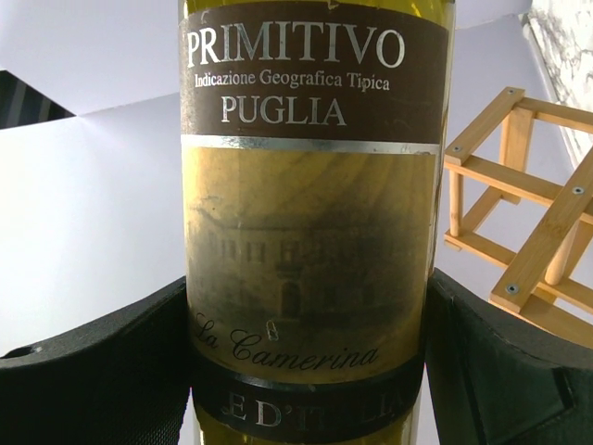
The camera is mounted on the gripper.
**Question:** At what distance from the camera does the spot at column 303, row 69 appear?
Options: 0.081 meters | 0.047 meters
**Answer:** 0.081 meters

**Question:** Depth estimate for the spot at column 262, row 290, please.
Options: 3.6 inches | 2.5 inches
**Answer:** 3.6 inches

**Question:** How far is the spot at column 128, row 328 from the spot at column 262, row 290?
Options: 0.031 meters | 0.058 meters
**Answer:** 0.031 meters

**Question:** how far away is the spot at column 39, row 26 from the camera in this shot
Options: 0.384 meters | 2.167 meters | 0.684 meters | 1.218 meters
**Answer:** 0.684 meters

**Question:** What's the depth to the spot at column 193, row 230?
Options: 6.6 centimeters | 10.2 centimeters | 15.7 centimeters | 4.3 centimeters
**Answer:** 10.2 centimeters

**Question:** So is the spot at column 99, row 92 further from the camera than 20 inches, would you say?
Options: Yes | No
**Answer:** Yes

